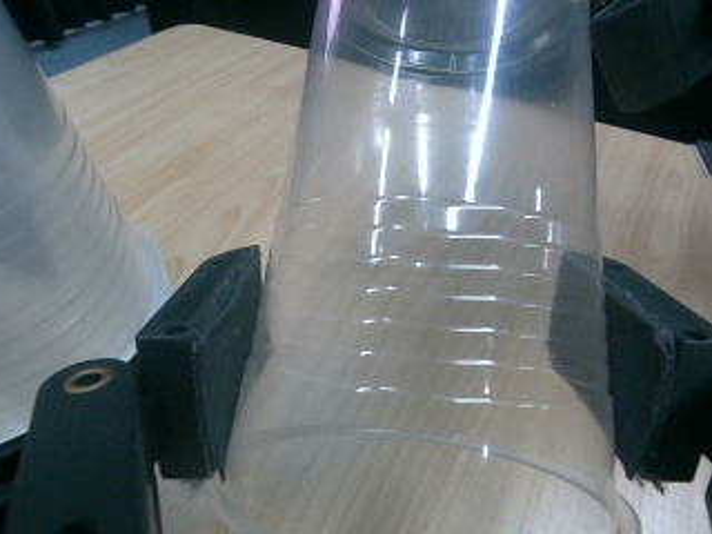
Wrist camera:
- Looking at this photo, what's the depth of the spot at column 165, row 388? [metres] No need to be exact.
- 0.07 meters
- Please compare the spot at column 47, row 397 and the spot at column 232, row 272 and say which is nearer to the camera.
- The spot at column 47, row 397
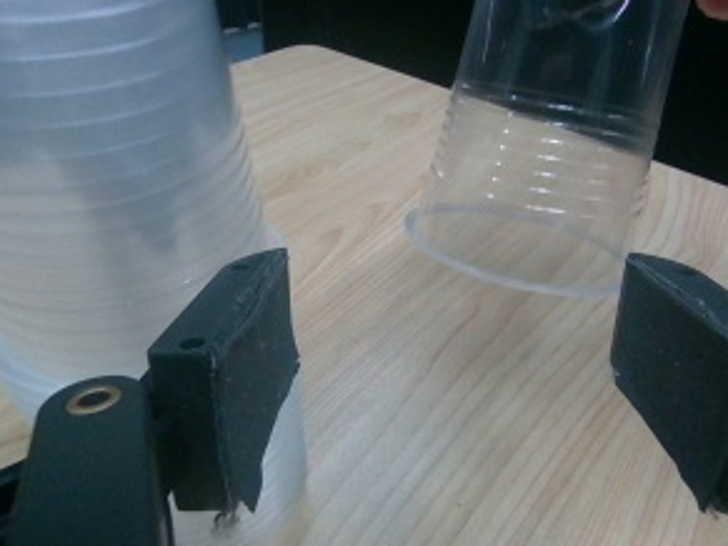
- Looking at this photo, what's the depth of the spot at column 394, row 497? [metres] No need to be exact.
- 0.19 meters
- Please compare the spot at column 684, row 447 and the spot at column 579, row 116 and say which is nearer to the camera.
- The spot at column 684, row 447
